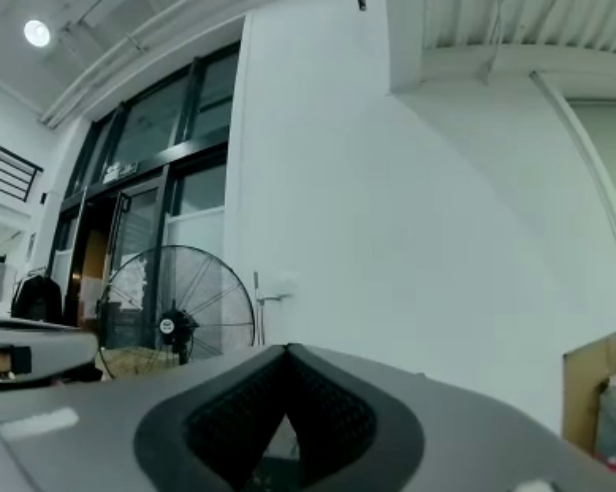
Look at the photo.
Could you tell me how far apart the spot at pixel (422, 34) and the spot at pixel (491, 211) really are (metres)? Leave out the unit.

0.972

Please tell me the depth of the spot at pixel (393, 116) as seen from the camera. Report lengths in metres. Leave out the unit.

1.246

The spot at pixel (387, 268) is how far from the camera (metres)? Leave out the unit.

1.074

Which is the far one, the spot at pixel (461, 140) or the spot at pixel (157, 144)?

spot at pixel (157, 144)

